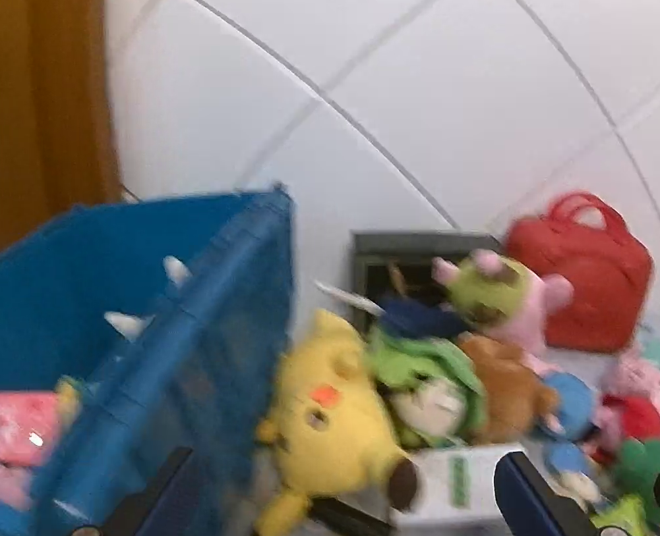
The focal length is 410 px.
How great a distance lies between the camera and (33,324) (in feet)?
1.662

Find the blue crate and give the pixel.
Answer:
(37,326)

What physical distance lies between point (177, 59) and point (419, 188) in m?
0.547

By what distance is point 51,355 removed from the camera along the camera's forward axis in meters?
0.532

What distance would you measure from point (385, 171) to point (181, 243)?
389mm

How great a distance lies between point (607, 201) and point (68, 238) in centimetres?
103.1

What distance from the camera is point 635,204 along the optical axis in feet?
2.255

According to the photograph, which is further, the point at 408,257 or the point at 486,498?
the point at 408,257

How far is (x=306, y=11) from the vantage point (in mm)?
640

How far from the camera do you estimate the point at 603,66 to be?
1.955ft

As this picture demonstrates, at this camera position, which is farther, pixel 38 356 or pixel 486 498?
pixel 38 356

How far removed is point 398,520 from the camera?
39.3 cm

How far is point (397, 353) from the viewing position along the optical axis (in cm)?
46.0

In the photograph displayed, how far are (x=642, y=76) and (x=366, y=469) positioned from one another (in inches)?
34.85

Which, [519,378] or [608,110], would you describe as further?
[608,110]

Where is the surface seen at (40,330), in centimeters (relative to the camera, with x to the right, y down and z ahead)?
(-45.8, 7.8, 51.9)

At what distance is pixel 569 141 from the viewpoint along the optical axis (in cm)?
67.1

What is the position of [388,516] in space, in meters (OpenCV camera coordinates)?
(0.068, 0.290, 0.411)
